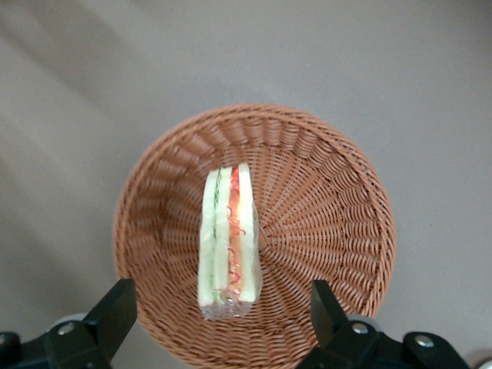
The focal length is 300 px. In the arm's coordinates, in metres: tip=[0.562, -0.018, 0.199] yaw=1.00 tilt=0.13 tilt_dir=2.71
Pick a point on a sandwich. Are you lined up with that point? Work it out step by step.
Sandwich: at (227, 238)
Going straight down, the gripper lands at: (235, 244)
Offset right in the picture ≈ -0.008 m
Offset up in the picture ≈ 0.005 m
Picture right, in the arm's axes = (cos(yaw), sin(yaw)) = (cos(1.00), sin(1.00)) = (0.540, 0.841)
Picture up, in the arm's axes = (-sin(yaw), cos(yaw)) = (-0.841, 0.540)
Move = offset right · picture right + offset up · picture up = -0.008 · (0.540, 0.841) + 0.005 · (-0.841, 0.540) = (-0.009, -0.004) m
Target = tip + move = (0.562, -0.018) + (-0.009, -0.004) = (0.553, -0.022) m
Distance to move = √((-0.009)² + (-0.004)²) = 0.010 m
Lined up (within 0.02 m)? 0.010 < 0.02, so yes
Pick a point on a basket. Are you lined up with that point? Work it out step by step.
Basket: at (324, 207)
Going straight down, the gripper lands at: (235, 244)
Offset right in the picture ≈ 0.097 m
Offset up in the picture ≈ 0.023 m
Picture right, in the arm's axes = (cos(yaw), sin(yaw)) = (cos(1.00), sin(1.00)) = (0.540, 0.841)
Picture up, in the arm's axes = (-sin(yaw), cos(yaw)) = (-0.841, 0.540)
Move = offset right · picture right + offset up · picture up = 0.097 · (0.540, 0.841) + 0.023 · (-0.841, 0.540) = (0.033, 0.094) m
Target = tip + move = (0.562, -0.018) + (0.033, 0.094) = (0.595, 0.076) m
Distance to move = √(0.033² + 0.094²) = 0.100 m
Lined up (within 0.02 m)? 0.100 ≥ 0.02, so no
